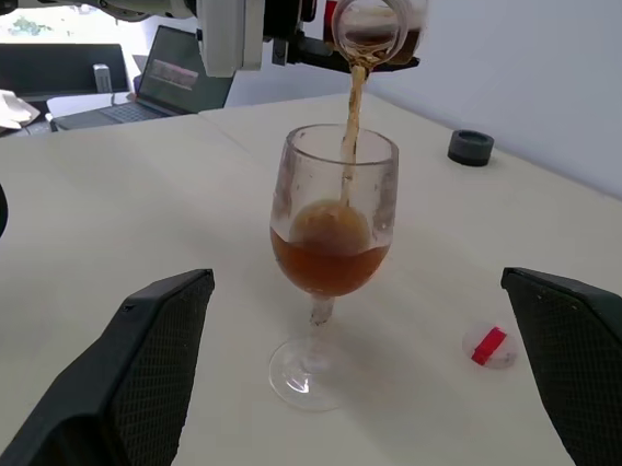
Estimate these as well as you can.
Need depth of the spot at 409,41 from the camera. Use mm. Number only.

226

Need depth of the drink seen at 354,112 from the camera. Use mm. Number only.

250

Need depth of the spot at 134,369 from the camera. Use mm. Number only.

63

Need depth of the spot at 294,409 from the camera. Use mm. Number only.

273

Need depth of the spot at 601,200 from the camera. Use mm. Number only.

561

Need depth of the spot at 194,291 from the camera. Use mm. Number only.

91

